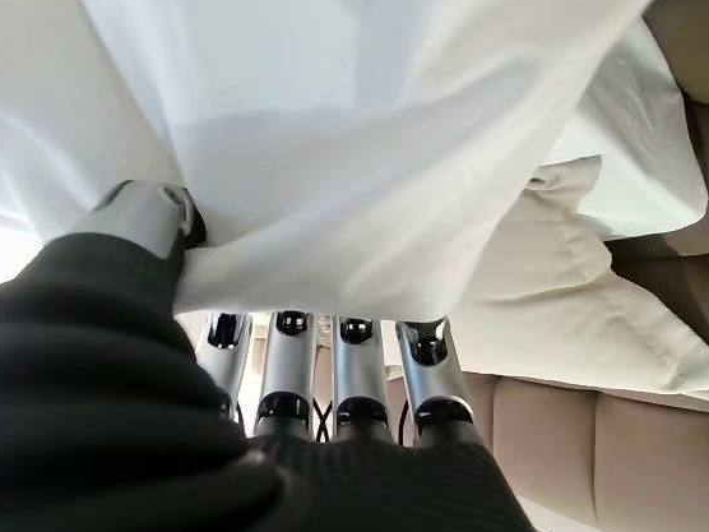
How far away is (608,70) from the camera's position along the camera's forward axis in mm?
452

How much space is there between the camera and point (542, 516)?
2.256ft

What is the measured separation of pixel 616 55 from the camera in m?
0.46

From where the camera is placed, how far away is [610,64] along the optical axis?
452 millimetres
